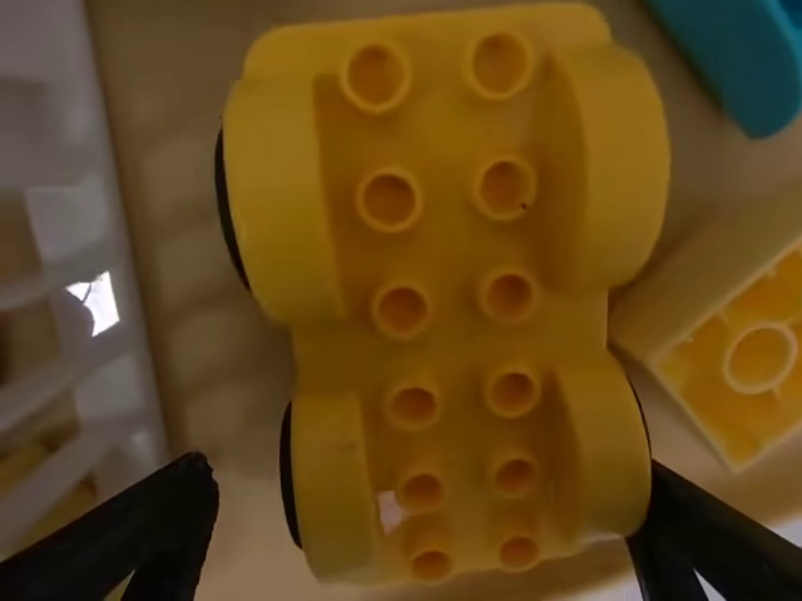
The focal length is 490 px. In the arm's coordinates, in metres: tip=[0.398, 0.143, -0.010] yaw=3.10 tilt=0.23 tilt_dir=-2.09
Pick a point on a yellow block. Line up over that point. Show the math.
Yellow block: pixel (702, 317)
Spot straight below the gripper: (414, 482)
Gap right in the picture ≈ 0.048 m
Gap up in the picture ≈ 0.034 m
Picture right, in the arm's axes = (cos(yaw), sin(yaw)) = (cos(3.10), sin(3.10)) = (-0.999, 0.042)
Picture up, in the arm's axes = (-sin(yaw), cos(yaw)) = (-0.042, -0.999)
Move = gap right × picture right + gap up × picture up = 0.048 × (-0.999, 0.042) + 0.034 × (-0.042, -0.999) = (-0.049, -0.032) m
New position = tip + move = (0.398, 0.143) + (-0.049, -0.032) = (0.349, 0.111) m
Distance to move = √((-0.049)² + (-0.032)²) = 0.059 m
Lined up before the move (within 0.02 m)? 0.059 ≥ 0.02, so no
